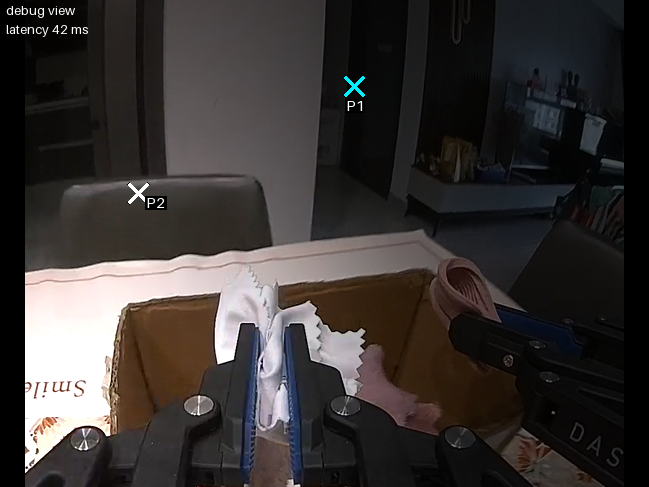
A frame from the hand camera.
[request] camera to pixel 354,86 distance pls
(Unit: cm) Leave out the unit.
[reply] 324.3
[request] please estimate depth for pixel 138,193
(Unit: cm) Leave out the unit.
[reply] 54.2
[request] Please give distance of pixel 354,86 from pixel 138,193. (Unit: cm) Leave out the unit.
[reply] 309.1
